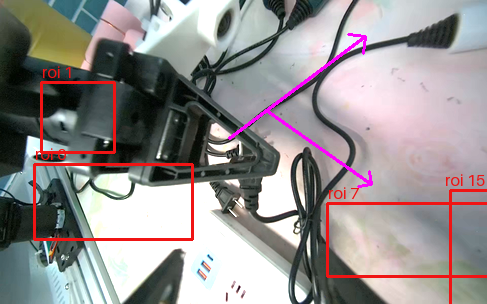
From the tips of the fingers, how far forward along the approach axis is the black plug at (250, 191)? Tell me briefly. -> It's 52 mm.
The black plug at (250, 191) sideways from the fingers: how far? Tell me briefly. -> 4 mm to the right or so.
